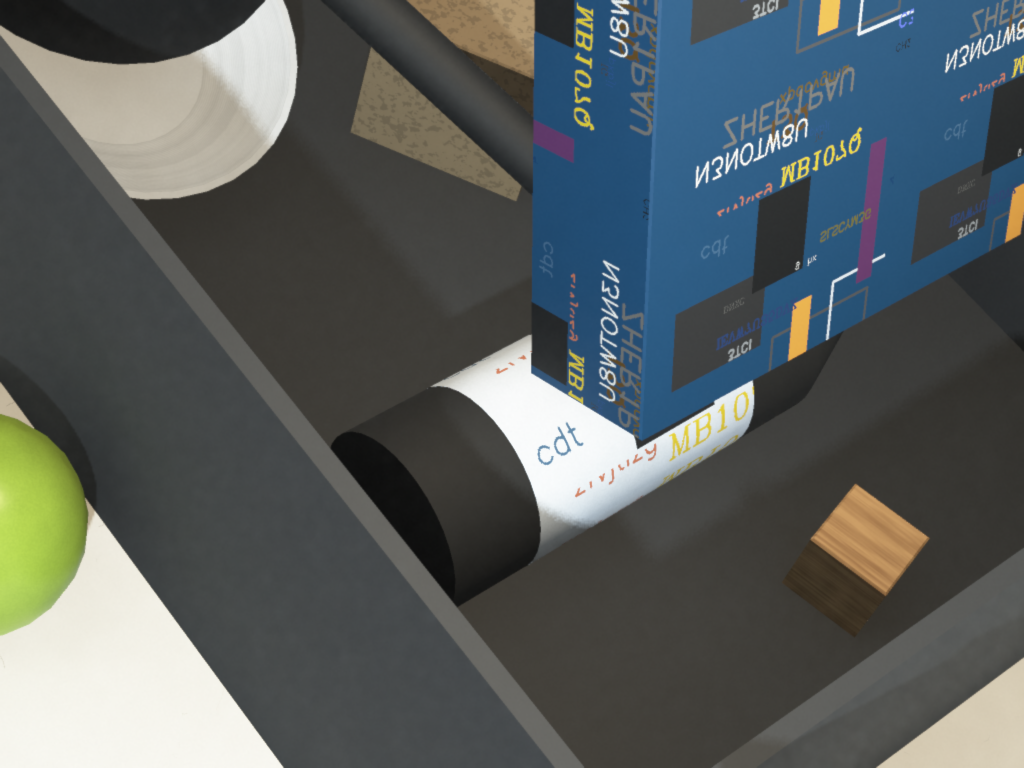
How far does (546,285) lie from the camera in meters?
0.725

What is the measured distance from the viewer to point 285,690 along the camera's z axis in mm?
707

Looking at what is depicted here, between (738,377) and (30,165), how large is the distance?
0.256 m

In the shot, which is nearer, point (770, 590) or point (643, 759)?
point (643, 759)

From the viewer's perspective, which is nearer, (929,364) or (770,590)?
(770,590)

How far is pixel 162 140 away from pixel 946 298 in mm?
354

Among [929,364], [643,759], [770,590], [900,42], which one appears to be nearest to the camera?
[900,42]

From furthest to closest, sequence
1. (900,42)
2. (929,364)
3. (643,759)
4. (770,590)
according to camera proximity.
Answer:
(929,364) > (770,590) > (643,759) > (900,42)

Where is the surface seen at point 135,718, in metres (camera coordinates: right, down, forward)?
(-0.134, 0.119, 0.738)

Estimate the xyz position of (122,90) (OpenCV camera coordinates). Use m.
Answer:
(-0.161, -0.121, 0.858)

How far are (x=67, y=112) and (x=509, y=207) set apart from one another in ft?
0.637

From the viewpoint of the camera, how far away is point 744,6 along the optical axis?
65.7cm

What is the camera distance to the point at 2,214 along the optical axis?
72.7 cm

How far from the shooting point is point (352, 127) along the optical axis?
0.911 metres

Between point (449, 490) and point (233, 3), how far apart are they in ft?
0.686

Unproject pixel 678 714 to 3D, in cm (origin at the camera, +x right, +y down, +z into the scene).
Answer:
(6.3, 12.5, 78.5)

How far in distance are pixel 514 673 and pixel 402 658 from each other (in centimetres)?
16.3

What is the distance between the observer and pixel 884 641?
2.704 ft

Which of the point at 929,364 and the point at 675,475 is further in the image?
the point at 929,364

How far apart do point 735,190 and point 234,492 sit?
0.193 metres

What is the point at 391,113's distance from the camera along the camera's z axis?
896 mm

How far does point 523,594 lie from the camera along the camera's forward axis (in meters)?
0.799

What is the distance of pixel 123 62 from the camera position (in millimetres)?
831
